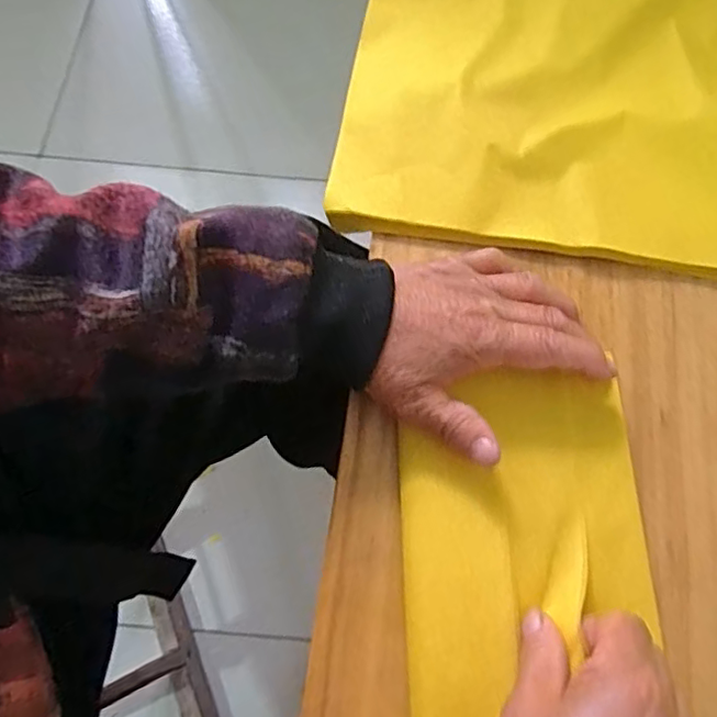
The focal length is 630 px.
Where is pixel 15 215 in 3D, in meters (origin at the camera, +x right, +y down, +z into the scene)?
(-0.148, -0.063, 0.286)

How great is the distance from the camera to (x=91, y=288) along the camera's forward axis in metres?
0.281

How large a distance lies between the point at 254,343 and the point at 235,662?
1.862ft

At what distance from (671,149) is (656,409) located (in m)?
0.164

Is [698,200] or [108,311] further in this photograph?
[698,200]

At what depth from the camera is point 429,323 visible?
311mm

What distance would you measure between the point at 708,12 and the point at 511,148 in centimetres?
18.0

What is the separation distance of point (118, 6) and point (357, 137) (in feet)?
3.036

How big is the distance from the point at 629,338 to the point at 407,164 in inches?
6.65

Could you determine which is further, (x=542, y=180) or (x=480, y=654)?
(x=542, y=180)

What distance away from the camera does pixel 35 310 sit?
283 millimetres

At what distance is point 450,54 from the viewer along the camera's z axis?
0.394 metres

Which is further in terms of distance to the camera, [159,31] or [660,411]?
[159,31]

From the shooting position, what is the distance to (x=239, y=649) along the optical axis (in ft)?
2.460

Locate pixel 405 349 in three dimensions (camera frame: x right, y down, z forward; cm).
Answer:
(2.4, -0.5, 31.1)

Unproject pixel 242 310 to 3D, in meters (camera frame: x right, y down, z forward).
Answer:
(-0.052, -0.023, 0.295)

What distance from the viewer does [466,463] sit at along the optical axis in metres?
0.327

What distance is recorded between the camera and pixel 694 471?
1.091 feet

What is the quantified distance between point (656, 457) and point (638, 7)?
1.003ft

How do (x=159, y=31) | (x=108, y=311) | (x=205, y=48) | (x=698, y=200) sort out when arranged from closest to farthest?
(x=108, y=311), (x=698, y=200), (x=159, y=31), (x=205, y=48)

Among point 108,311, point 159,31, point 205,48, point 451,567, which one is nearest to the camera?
point 108,311

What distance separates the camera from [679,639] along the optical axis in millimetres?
305

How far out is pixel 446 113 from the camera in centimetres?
38.2
